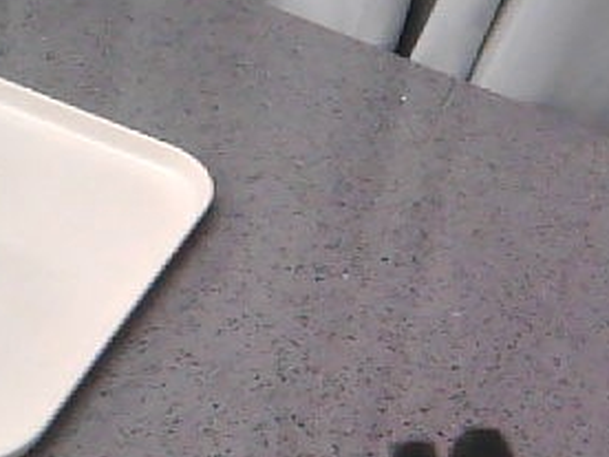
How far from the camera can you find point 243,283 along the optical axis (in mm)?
516

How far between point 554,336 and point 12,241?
0.855ft

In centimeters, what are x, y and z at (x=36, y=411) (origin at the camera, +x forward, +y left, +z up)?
(43.0, 10.0, -6.9)

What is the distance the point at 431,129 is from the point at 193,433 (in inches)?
11.35

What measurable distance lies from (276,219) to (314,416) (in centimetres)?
12.8

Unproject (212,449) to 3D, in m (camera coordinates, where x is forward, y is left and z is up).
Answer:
(0.438, 0.036, -0.087)

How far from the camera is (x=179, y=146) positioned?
1.923ft

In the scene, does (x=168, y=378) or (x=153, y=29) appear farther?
(x=153, y=29)

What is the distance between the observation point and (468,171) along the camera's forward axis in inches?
25.08

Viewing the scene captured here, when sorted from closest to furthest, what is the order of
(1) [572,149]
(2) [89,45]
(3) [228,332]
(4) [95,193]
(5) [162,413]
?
(5) [162,413], (3) [228,332], (4) [95,193], (2) [89,45], (1) [572,149]

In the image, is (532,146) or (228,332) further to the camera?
(532,146)

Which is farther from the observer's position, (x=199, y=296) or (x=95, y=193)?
(x=95, y=193)

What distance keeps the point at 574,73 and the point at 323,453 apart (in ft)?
1.217

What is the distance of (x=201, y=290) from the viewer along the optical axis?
506 millimetres

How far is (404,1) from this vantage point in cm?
71.5

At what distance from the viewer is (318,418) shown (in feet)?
1.518

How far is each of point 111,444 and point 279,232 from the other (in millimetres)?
157

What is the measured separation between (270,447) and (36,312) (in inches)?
4.46

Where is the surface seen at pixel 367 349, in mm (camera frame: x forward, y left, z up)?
(501, -29, -56)

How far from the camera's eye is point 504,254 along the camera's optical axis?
581 millimetres

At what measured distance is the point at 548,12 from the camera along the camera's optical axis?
675 millimetres

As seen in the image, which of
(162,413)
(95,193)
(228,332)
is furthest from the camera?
(95,193)

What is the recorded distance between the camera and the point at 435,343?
1.686 ft
